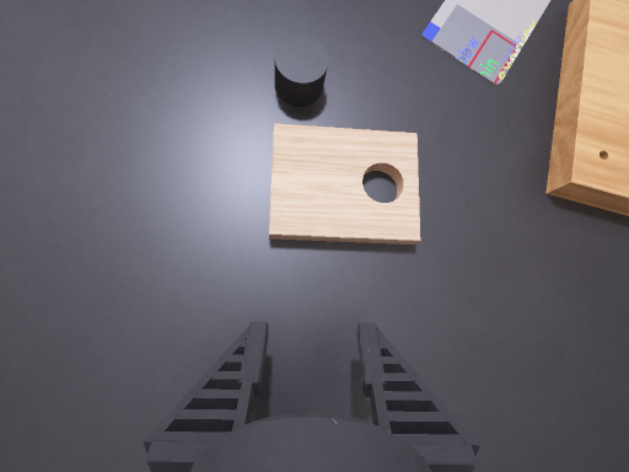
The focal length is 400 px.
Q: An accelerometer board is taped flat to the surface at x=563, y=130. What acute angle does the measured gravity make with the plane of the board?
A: 0°.
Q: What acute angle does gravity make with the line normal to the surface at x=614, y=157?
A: 0°.
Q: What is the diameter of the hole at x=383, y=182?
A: 21 mm.
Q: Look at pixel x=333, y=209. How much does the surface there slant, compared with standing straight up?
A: 90°.
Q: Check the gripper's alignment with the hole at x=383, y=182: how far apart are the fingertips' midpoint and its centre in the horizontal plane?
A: 80 mm.
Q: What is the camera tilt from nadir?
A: 13°.
